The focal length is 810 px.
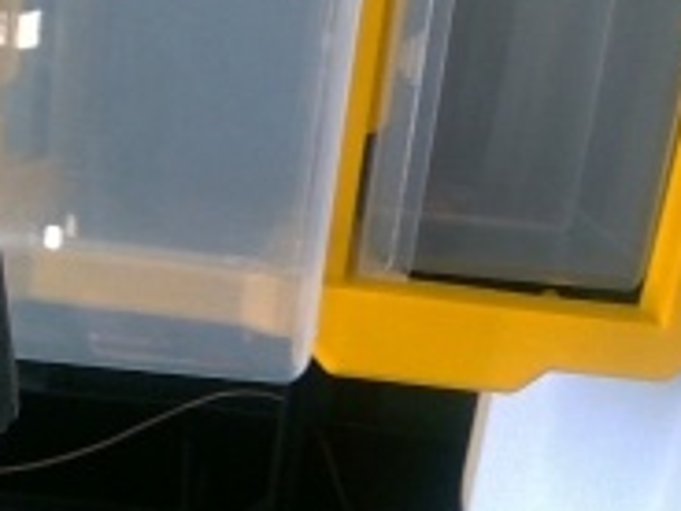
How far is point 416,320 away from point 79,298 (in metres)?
0.087

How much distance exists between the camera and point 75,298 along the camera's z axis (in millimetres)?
207

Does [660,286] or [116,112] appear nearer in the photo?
[116,112]

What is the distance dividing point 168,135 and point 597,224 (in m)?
0.116

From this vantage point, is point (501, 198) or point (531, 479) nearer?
point (501, 198)

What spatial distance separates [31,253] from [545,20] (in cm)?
14.4

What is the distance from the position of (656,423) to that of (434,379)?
95 mm

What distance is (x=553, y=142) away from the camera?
0.212 meters

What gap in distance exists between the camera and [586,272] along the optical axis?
22.1 cm

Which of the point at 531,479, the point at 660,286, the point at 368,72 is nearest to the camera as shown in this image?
the point at 368,72

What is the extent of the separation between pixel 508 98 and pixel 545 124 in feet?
0.041

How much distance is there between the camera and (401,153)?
7.99 inches

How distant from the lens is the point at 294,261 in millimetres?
208

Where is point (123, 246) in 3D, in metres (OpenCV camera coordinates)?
(-0.056, -0.003, 0.206)

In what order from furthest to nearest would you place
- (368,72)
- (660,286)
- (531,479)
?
(531,479), (660,286), (368,72)

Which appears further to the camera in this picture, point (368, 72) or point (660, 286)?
point (660, 286)

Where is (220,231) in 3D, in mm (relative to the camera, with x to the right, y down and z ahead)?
(-31, -6, 206)

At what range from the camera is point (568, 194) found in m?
0.216

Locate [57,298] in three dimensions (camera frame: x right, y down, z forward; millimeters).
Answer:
(-73, 11, 207)

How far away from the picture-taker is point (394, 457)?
1290 millimetres

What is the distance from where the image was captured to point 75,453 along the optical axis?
4.156 ft

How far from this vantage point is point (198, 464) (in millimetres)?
1292

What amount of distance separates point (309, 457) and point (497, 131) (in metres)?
1.127
